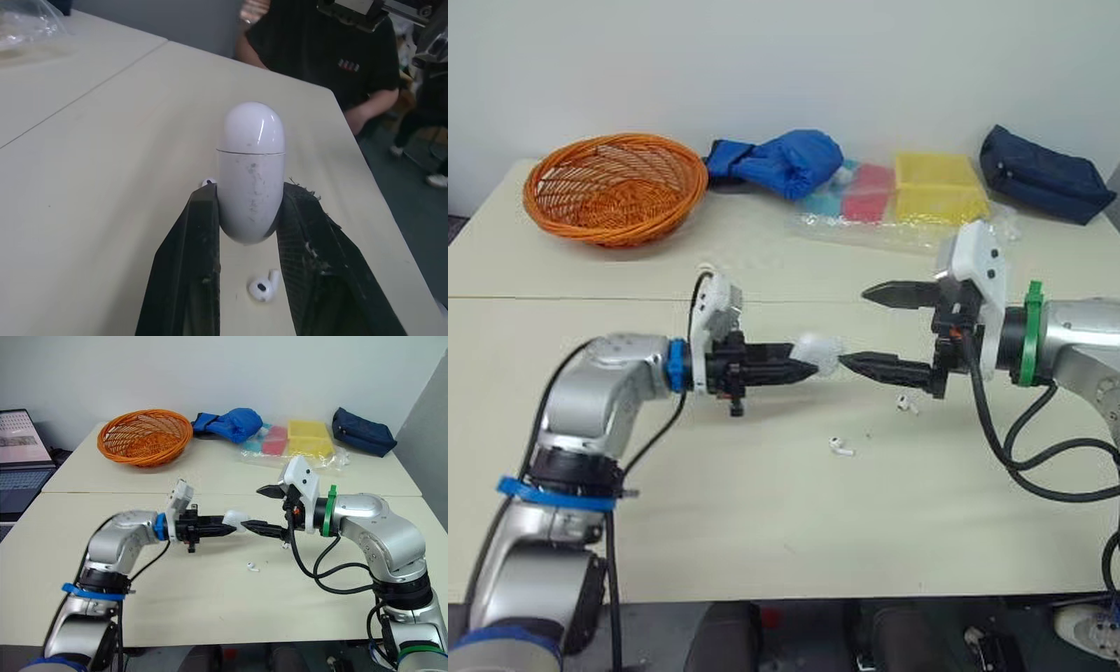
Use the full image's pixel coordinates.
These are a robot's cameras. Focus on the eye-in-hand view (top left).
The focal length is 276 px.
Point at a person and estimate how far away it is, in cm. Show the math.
Pixel: (329, 55)
Opposite edges: (236, 45), (399, 82)
Span in the image = sqrt((399 - 236)**2 + (82 - 45)**2) = 167 px
True span ~ 54.7 cm
Depth = focal length * true span / span in the image = 276 * 54.7 / 167 = 90.4 cm
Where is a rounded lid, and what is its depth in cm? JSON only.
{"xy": [253, 125], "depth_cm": 7.6}
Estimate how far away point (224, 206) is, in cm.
8.0
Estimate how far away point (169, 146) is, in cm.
30.2
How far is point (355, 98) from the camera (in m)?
0.915
